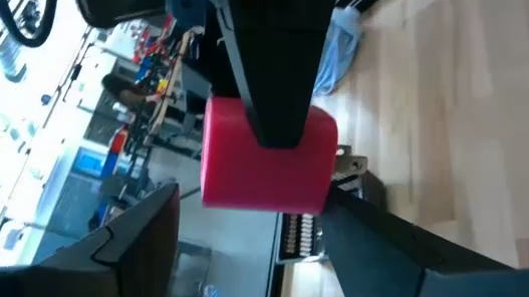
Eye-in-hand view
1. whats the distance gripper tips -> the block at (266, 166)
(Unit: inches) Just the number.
0.8
